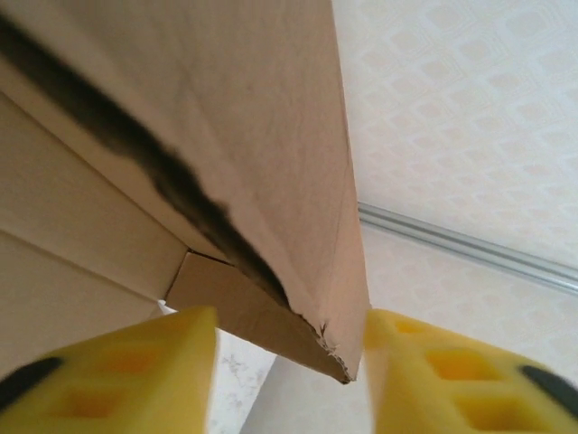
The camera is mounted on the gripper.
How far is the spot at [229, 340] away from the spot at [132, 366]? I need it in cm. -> 37.8 cm
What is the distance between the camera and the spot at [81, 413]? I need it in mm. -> 60 mm
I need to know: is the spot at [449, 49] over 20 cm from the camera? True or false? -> true
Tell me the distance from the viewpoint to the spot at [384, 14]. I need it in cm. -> 36.5 cm
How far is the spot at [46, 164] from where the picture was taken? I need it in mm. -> 174 mm
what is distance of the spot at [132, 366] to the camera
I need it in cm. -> 7.2 cm
